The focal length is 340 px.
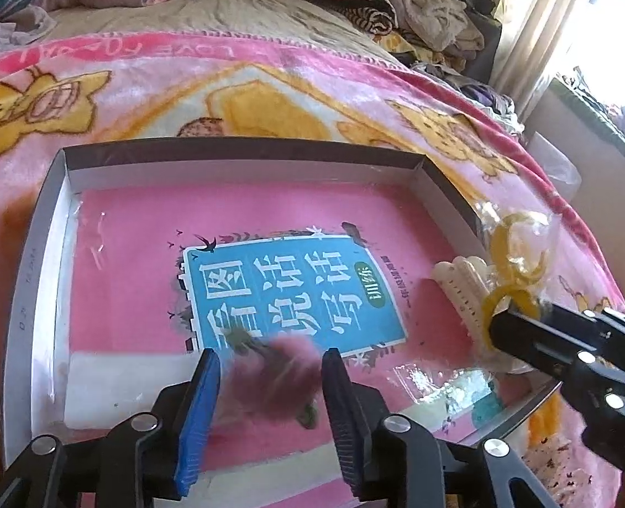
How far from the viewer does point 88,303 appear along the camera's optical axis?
0.491 feet

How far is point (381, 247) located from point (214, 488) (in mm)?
190

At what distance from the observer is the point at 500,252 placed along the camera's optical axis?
0.147 m

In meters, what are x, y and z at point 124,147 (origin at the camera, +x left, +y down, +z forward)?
(0.121, -0.073, 0.192)

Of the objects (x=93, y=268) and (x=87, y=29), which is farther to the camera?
(x=87, y=29)

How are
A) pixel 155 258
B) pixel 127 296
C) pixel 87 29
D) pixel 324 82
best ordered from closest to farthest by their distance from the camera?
pixel 127 296
pixel 155 258
pixel 324 82
pixel 87 29

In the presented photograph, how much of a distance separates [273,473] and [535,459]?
0.589 feet

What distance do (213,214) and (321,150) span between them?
0.100 metres

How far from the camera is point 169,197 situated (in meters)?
0.216

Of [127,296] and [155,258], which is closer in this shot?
[127,296]

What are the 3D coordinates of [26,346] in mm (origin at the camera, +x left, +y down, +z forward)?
(118, 37, 102)

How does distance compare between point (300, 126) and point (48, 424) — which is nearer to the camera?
point (48, 424)

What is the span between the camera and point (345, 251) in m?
0.228

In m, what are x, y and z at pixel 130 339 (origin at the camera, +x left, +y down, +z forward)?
(0.089, 0.041, 0.146)

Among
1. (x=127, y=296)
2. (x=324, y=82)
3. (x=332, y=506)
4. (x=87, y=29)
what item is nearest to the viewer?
(x=332, y=506)

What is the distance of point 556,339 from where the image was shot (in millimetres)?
113

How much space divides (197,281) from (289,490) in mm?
118

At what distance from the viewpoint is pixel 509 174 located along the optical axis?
1.500 ft

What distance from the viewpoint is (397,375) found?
181 millimetres

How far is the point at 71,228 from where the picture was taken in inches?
6.85

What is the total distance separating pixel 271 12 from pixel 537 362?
106.6 centimetres

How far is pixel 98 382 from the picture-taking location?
0.368 ft

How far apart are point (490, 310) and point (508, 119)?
141.0cm
